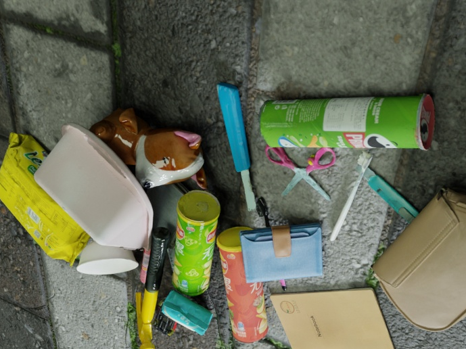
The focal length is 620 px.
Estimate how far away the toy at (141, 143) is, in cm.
101.4
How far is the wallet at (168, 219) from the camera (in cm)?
112.0
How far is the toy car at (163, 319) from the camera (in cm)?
128.5
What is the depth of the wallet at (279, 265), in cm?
101.6
